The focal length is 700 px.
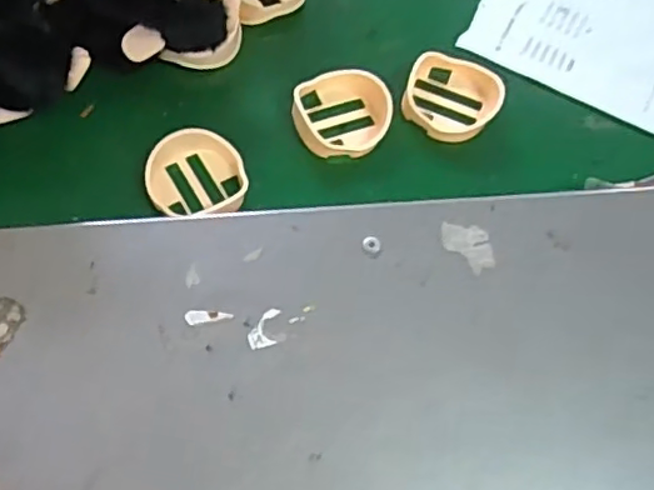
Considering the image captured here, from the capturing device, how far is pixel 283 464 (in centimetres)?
32.3

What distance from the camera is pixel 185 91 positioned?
43.7 cm

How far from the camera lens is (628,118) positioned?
1.592ft

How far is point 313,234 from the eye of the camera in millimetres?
380

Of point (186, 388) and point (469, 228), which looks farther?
point (469, 228)

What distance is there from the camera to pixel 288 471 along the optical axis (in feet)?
1.056

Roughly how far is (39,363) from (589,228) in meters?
0.293

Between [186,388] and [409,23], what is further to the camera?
[409,23]

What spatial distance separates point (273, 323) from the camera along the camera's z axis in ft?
1.159

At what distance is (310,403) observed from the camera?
0.337 m

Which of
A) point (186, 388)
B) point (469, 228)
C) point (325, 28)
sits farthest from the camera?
point (325, 28)

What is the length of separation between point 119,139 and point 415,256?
0.632 feet

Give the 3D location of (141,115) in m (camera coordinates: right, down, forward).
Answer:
(-0.118, -0.081, 0.426)

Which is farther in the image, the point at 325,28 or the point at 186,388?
the point at 325,28

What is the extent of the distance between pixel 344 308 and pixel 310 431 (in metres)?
0.067

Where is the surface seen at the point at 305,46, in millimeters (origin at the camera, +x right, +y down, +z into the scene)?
(-18, -129, 469)

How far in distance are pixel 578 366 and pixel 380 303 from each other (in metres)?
0.099

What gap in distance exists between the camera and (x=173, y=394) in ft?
1.071

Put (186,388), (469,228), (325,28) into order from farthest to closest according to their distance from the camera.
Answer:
(325,28)
(469,228)
(186,388)

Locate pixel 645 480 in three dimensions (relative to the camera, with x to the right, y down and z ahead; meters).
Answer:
(0.140, 0.109, 0.352)

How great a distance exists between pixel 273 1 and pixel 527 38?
0.557 ft

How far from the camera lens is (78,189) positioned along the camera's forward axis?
422 mm

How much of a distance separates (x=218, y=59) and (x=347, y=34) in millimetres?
91
